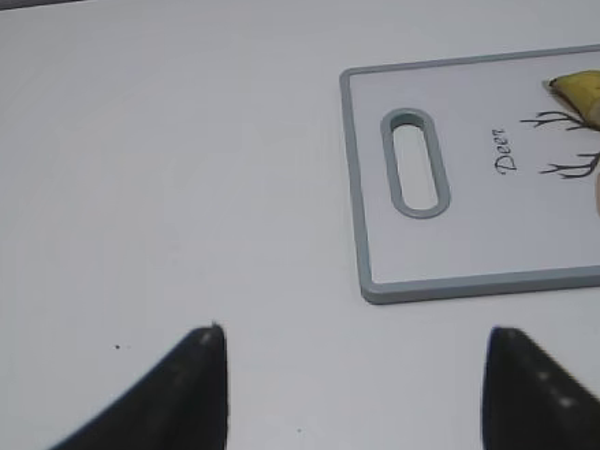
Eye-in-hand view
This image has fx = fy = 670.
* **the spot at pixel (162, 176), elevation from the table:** 0.0 centimeters
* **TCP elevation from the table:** 23.9 centimeters
